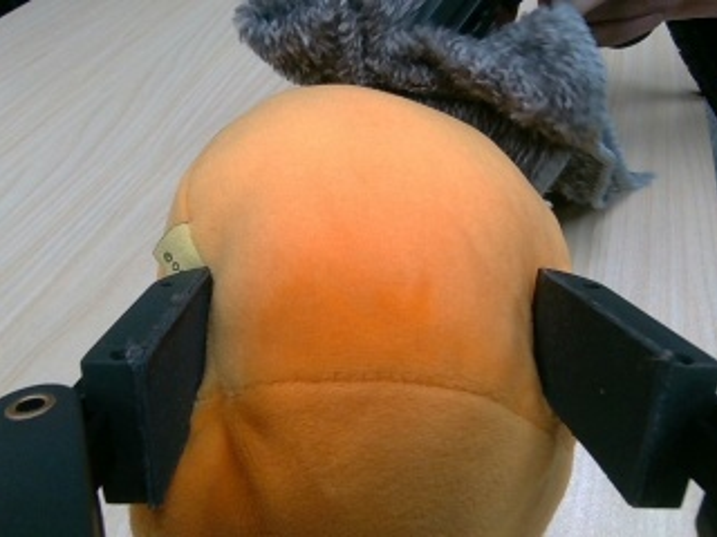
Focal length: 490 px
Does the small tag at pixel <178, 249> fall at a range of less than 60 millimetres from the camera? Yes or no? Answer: no
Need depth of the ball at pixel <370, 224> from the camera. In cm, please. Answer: 8.7 centimetres
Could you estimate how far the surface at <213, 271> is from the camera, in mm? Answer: 93 millimetres
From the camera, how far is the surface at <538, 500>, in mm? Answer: 93 millimetres
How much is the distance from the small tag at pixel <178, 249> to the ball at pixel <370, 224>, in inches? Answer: 1.6 inches
